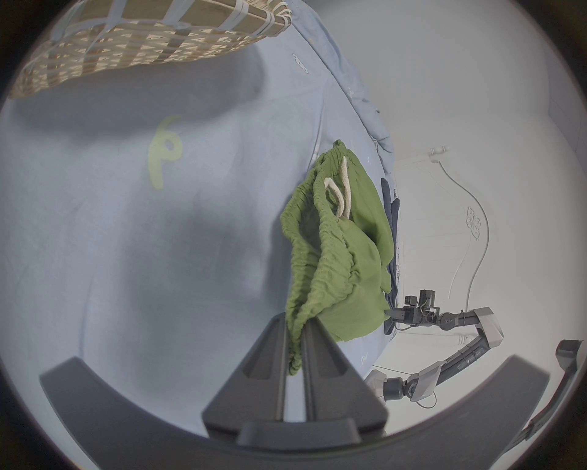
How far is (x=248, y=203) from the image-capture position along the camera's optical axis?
121mm

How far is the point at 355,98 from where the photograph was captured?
0.48m

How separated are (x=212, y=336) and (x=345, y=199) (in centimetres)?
18.0

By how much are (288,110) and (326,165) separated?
0.308 feet

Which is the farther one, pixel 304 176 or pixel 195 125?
pixel 304 176

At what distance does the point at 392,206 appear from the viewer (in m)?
0.79

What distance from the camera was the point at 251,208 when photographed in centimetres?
12.3

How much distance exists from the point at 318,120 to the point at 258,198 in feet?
0.68

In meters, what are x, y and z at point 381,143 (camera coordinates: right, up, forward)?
(0.496, 0.516, 0.754)

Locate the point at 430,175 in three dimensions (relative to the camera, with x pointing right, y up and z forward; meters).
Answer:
(1.050, 0.457, 0.947)

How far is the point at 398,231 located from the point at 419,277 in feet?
1.15

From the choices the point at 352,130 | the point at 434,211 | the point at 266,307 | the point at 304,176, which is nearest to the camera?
the point at 266,307

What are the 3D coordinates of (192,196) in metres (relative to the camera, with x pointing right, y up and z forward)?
(-0.065, 0.024, 0.088)

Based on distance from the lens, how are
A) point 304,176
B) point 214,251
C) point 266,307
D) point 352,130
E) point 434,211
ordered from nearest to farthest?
1. point 214,251
2. point 266,307
3. point 304,176
4. point 352,130
5. point 434,211

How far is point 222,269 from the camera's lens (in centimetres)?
10.1

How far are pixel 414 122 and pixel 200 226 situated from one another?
2121 mm

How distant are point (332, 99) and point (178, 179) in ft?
1.40

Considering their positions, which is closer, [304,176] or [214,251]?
[214,251]

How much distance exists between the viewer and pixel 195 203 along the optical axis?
0.09 metres

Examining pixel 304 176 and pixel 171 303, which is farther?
pixel 304 176

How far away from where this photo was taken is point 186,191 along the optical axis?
0.09m

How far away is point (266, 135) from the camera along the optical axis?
139 millimetres

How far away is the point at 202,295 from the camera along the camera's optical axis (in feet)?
0.29
